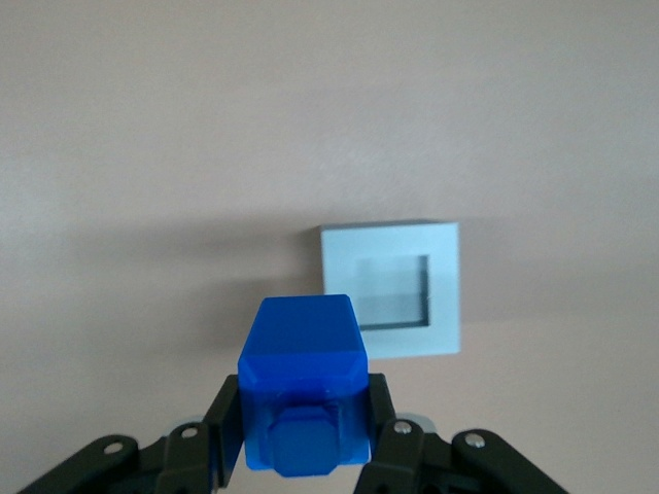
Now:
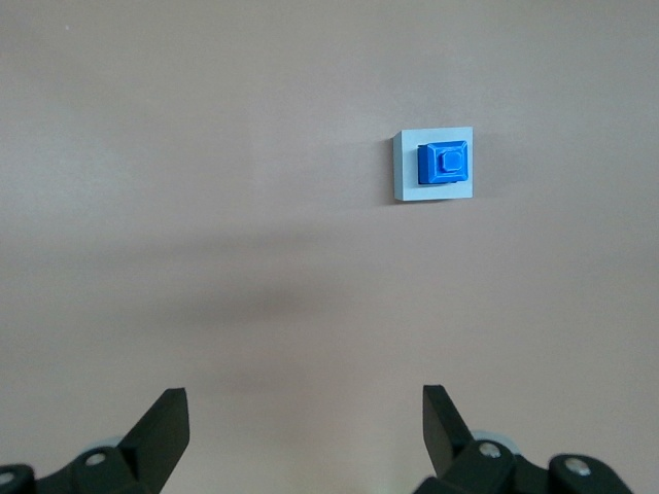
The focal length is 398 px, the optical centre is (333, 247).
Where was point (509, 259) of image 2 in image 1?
[516, 419]
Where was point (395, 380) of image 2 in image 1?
out of view
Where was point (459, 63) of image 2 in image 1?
[428, 101]
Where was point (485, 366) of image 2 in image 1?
out of view
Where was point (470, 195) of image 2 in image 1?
[453, 348]
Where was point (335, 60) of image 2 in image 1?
[213, 95]
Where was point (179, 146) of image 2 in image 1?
out of view
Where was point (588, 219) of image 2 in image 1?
[640, 351]
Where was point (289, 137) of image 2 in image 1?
[137, 227]
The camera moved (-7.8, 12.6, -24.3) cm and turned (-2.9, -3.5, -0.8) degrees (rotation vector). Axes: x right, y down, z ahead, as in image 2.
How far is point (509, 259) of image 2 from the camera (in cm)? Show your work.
In image 1: (516, 419)
Lens distortion: small
Without the rotation = (516, 419) rotated by (2.9, 3.5, 0.8) degrees = (540, 403)
Disparity in y = 403 - 259 = 144 px
Pixels from centre = 403 - 247 = 156 px
Depth = (focal length × move down - pixels from centre × move ahead) / disparity = (398 × 12.6 - 156 × (-24.3)) / 144 = (5014.8 - (-3790.8)) / 144 = 8805.6 / 144 = 61.2 cm
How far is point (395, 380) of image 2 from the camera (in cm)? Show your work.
In image 1: out of view, so can't triangulate
Depth by eye ≈ 64.0 cm
